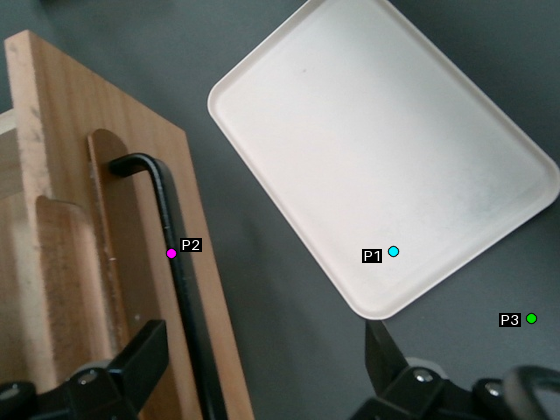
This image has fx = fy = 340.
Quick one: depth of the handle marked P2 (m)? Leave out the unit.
0.169
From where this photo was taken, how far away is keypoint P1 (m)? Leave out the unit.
0.395
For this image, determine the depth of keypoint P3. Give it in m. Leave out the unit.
0.354
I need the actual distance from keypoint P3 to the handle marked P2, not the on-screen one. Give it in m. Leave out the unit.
0.380
